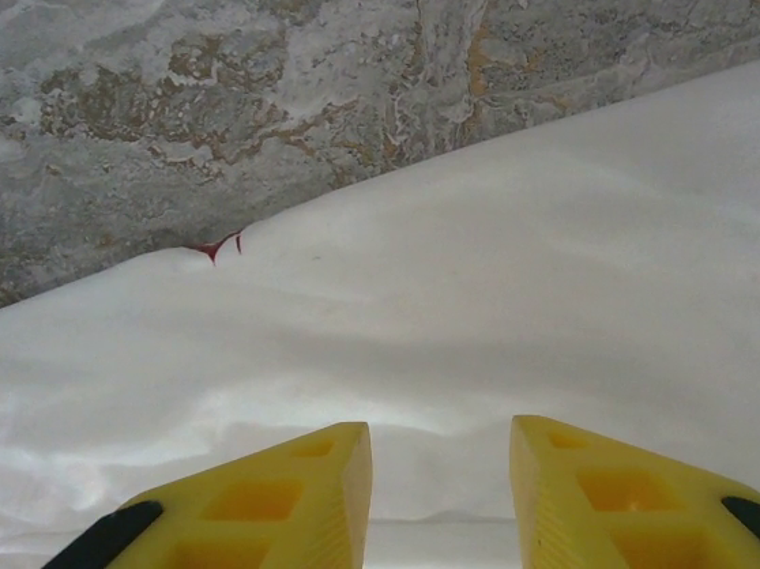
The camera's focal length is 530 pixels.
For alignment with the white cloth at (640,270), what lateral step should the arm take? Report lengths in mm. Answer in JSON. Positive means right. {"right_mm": 53}
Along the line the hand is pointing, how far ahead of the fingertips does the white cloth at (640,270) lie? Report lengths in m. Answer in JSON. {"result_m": 0.054}
